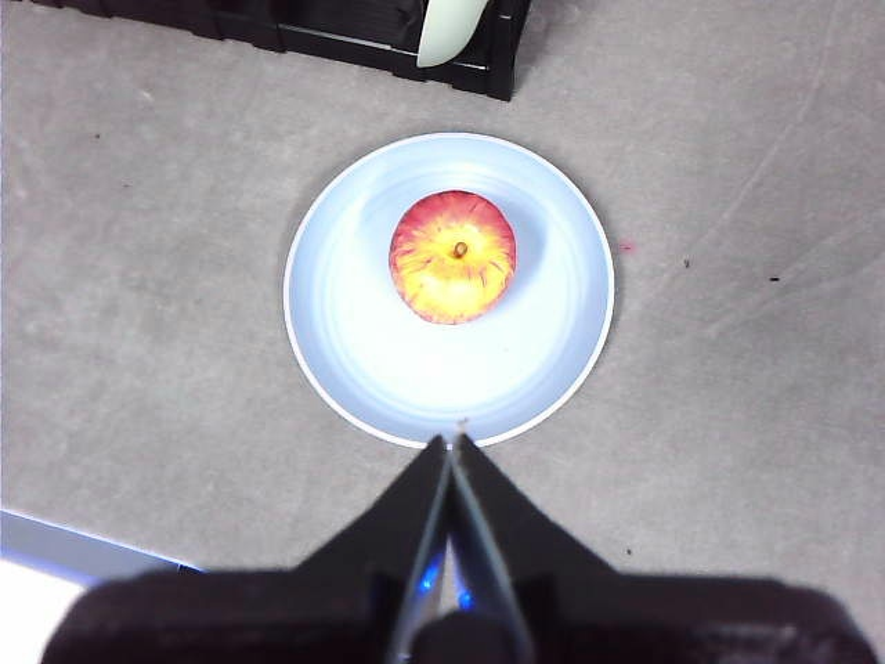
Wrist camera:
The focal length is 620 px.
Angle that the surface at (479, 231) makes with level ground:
10 degrees
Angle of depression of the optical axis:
76 degrees
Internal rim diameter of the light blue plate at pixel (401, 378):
0.188 m
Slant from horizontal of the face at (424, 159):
55 degrees
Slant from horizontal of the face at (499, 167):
59 degrees
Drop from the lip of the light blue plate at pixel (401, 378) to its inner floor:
0.024 m
